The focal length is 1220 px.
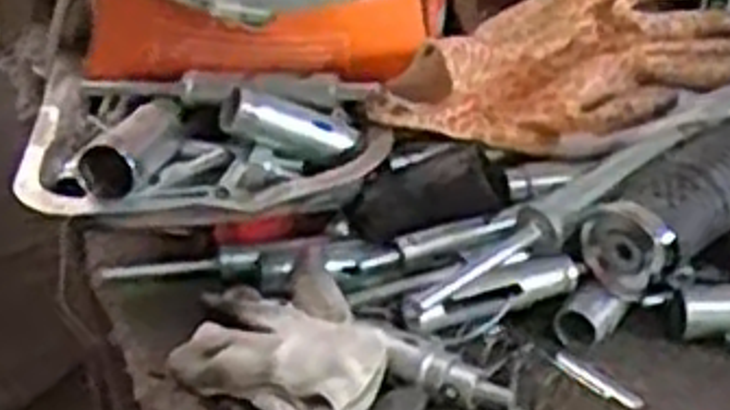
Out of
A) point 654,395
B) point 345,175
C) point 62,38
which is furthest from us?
point 62,38

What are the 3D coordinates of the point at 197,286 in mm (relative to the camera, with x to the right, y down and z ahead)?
(-80, 39, 577)

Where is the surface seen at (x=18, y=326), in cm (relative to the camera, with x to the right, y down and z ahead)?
(-39.2, 13.7, 136.8)

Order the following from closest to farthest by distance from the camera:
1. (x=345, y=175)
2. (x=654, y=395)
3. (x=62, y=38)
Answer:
1. (x=654, y=395)
2. (x=345, y=175)
3. (x=62, y=38)

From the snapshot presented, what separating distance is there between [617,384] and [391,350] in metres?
0.104

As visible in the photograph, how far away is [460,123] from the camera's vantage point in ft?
2.002

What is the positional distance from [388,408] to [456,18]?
27.1 cm

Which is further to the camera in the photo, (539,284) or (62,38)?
(62,38)

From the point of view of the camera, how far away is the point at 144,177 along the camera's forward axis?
0.570 meters

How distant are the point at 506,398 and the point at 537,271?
0.066 metres

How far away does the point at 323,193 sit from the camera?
58.0cm

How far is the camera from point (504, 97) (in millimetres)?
628

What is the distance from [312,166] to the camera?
593 mm

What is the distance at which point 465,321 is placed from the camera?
53.8cm

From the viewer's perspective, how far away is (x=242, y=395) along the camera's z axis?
49.5cm

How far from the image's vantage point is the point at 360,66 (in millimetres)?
618

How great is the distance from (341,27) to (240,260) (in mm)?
126

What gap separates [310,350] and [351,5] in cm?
19.2

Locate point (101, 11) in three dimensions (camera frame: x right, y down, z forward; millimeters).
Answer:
(-137, -100, 624)

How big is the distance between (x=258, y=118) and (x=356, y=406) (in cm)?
15.2

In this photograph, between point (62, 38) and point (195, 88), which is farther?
point (62, 38)

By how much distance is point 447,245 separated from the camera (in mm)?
573
